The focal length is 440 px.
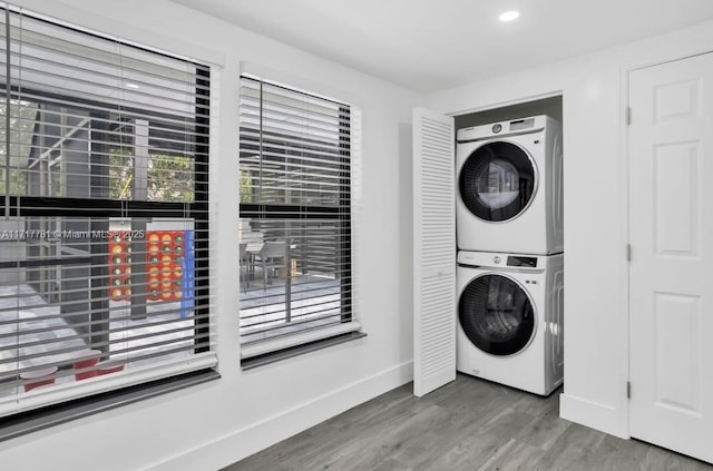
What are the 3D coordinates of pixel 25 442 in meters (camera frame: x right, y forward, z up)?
(-1.24, 1.63, -0.78)

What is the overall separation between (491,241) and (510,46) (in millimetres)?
1328

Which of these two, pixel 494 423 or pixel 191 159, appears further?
pixel 494 423

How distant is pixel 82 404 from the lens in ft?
5.88

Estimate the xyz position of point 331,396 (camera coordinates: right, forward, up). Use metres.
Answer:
(-0.16, 2.70, -1.00)

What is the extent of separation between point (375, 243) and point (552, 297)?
129 centimetres

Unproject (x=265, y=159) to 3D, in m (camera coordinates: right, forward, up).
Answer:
(-0.51, 2.43, 0.42)

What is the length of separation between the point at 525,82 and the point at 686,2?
3.17 ft

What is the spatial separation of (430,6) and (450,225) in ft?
5.31

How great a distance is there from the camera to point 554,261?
9.99 ft

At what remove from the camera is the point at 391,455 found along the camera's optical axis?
2277 mm

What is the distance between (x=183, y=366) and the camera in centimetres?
206

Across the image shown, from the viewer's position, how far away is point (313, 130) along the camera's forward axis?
269 cm

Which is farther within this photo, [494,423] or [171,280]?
[494,423]

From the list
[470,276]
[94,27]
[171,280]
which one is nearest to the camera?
[94,27]

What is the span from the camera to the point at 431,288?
3.10 meters

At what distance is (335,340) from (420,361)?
66 cm

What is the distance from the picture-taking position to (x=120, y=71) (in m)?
1.91

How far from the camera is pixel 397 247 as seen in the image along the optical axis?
320 centimetres

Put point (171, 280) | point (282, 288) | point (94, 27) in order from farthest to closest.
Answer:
point (282, 288), point (171, 280), point (94, 27)

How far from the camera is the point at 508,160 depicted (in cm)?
308

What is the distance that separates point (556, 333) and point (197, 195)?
258 centimetres

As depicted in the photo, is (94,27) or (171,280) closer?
(94,27)
